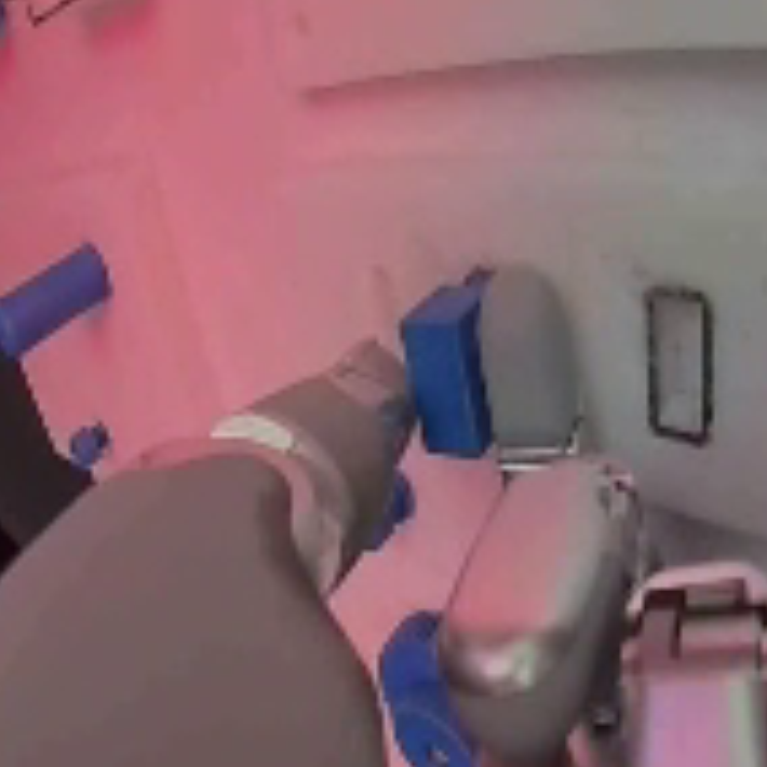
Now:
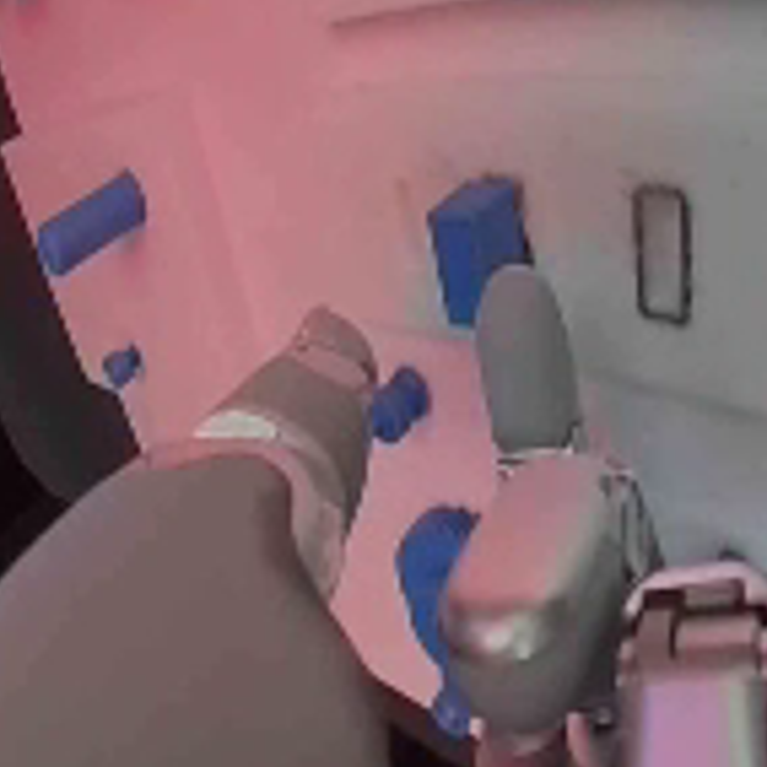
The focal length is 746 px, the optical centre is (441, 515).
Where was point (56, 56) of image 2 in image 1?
[20, 116]
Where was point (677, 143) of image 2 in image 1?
[700, 239]
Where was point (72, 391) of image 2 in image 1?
[42, 464]
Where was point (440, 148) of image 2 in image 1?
[426, 235]
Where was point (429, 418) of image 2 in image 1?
[413, 522]
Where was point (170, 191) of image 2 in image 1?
[134, 267]
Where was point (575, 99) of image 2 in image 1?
[580, 185]
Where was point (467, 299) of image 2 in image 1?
[456, 413]
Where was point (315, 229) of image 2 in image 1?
[289, 316]
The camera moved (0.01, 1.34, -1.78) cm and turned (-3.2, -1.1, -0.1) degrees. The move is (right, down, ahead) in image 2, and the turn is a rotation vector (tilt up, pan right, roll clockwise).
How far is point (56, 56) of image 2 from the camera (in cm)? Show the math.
Match in image 1: (20, 116)
Lens distortion: too large to triangulate
Estimated depth ≈ 24.2 cm
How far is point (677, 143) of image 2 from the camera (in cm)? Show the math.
Match in image 1: (700, 239)
Lens distortion: too large to triangulate
Estimated depth ≈ 12.7 cm
